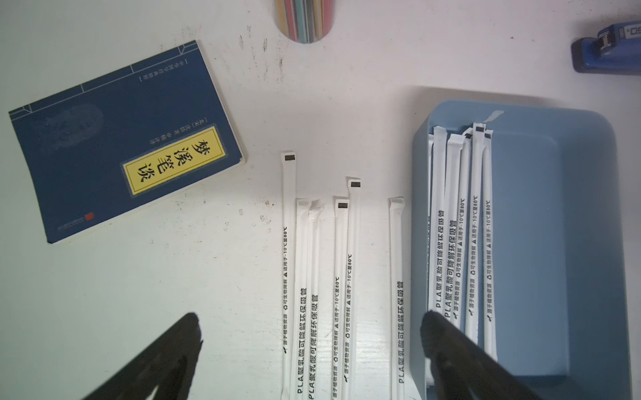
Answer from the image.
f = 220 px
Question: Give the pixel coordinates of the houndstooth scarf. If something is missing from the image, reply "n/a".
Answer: n/a

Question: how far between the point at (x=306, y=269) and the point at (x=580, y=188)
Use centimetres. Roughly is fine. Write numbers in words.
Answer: thirty centimetres

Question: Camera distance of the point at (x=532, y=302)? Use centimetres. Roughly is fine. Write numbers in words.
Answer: twenty-three centimetres

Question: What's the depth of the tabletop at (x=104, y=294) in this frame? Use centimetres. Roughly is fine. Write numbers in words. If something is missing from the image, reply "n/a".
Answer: twenty-one centimetres

